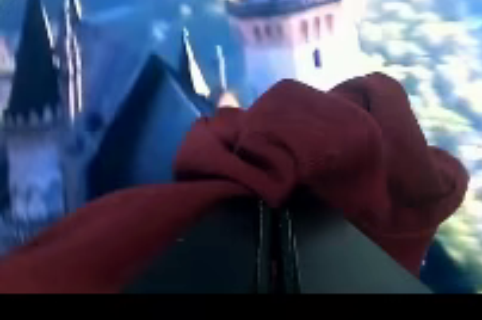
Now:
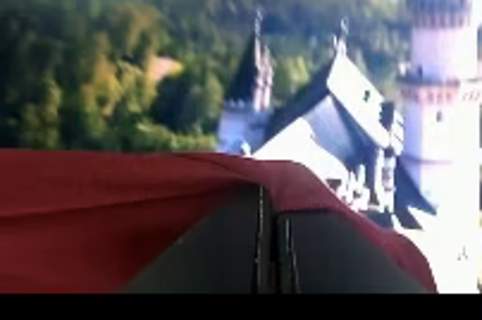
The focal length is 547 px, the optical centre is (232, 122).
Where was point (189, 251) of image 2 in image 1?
on the gripper
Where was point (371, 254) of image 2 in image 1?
on the gripper
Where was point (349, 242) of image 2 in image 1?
on the gripper
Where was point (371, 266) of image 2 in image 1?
on the gripper
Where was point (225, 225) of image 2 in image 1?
on the gripper
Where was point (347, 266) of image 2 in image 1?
on the gripper
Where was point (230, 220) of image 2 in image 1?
on the gripper
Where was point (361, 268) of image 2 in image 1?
on the gripper
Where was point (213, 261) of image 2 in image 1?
on the gripper
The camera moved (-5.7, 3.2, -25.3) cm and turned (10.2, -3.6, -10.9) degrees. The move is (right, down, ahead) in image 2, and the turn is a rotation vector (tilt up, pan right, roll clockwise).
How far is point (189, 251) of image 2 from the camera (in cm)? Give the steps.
Match in image 1: it moves with the camera, so can't triangulate
Estimated depth ~ 11.8 cm
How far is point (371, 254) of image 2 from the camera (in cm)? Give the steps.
Match in image 1: it moves with the camera, so can't triangulate
Estimated depth ~ 11.7 cm
